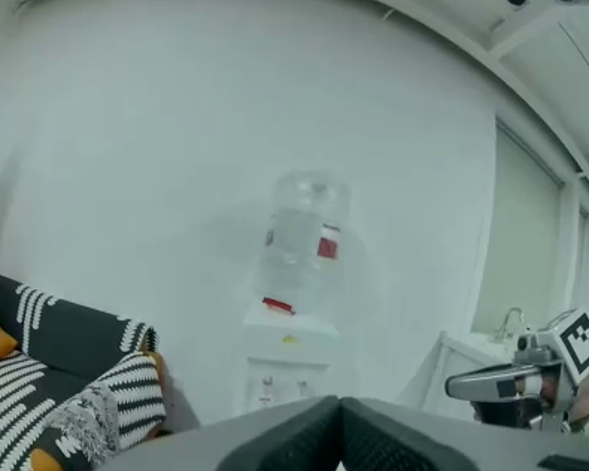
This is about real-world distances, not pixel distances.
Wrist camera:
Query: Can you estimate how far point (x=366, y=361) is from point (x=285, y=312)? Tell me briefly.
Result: About 57 centimetres apart.
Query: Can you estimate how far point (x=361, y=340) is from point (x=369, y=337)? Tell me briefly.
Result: About 4 centimetres apart.
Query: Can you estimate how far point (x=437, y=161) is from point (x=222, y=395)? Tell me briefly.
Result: About 160 centimetres apart.
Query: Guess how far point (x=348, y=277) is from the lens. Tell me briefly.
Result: Roughly 95 centimetres.
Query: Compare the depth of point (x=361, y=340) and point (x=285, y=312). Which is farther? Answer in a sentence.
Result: It's point (x=361, y=340).
